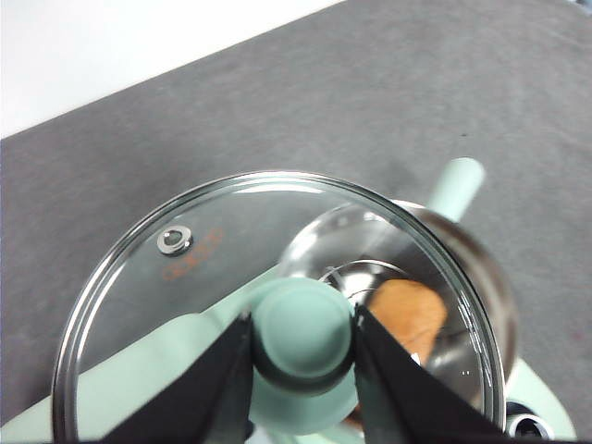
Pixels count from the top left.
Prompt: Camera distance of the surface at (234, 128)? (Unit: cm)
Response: 49.7

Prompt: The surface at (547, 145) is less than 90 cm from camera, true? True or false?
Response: true

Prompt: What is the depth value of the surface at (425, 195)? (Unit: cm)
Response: 47.6

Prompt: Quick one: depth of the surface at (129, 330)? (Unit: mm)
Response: 171

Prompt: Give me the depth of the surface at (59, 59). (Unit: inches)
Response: 17.2

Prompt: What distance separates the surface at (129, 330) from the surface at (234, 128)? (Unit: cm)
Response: 36.2

